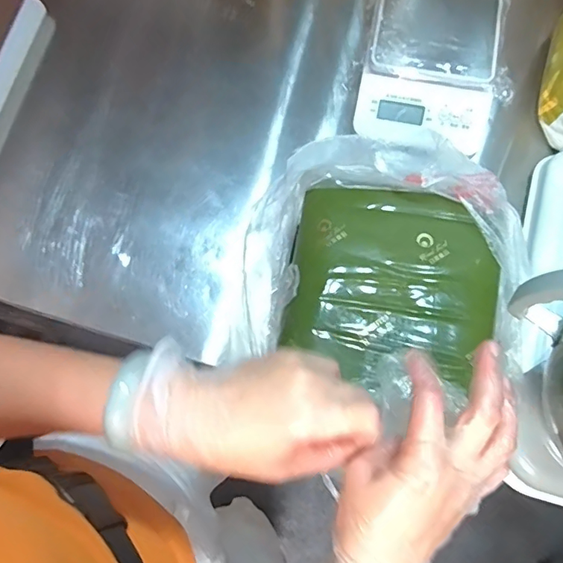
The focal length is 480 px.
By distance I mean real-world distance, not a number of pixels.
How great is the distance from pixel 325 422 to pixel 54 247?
0.47 meters

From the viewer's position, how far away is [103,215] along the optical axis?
604 mm

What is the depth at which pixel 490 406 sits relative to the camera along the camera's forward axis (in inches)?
10.34

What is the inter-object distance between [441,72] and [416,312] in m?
0.35

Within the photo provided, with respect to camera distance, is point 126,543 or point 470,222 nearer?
point 126,543

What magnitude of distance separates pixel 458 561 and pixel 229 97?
129.0 centimetres

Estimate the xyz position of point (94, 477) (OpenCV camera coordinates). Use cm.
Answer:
(-14.6, 15.3, 36.7)

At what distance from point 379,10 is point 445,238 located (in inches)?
13.74

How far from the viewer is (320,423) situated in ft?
0.83

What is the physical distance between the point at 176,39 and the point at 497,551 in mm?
1389

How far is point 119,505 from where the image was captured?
355mm

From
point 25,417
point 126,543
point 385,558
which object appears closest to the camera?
point 385,558

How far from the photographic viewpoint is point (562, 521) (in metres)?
1.20

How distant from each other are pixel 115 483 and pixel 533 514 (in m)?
1.25

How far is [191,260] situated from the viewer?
0.58 metres

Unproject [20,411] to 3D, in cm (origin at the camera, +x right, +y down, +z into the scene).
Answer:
(-15.6, 7.8, 28.4)

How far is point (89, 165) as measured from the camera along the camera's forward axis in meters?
0.62

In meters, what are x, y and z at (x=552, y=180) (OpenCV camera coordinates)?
(0.326, -0.120, 0.589)

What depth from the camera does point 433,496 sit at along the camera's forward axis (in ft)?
0.81

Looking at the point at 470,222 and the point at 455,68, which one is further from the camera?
the point at 455,68

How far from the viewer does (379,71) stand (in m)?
0.61

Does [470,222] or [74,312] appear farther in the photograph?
[74,312]

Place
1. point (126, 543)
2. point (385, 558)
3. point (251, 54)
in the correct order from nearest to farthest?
point (385, 558), point (126, 543), point (251, 54)
